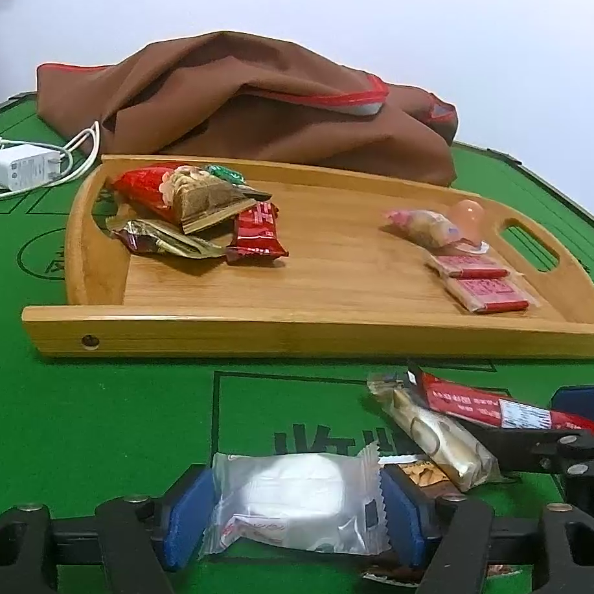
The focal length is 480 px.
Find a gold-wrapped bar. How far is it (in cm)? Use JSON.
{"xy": [437, 438], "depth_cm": 18.9}
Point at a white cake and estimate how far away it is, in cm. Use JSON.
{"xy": [295, 499], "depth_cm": 14.7}
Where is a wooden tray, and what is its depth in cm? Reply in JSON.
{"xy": [327, 334], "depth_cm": 22.8}
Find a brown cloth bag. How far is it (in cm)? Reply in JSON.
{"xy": [262, 107], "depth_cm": 39.5}
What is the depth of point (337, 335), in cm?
22.9
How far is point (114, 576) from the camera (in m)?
0.070
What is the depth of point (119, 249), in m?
0.267
